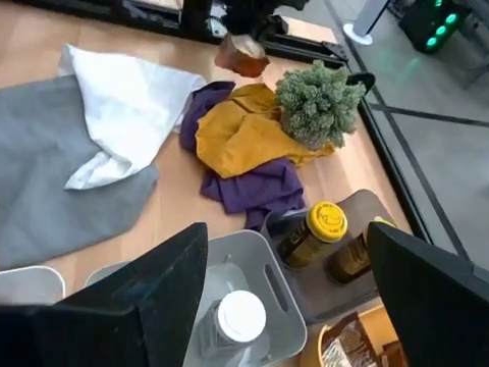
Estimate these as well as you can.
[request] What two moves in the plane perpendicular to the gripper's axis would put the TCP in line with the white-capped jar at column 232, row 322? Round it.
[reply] The gripper should go 3 centimetres left and 16 centimetres down.
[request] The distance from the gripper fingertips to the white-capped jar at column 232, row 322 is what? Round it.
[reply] Looks like 21 centimetres.
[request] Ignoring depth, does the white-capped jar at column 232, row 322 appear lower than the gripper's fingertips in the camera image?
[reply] Yes.
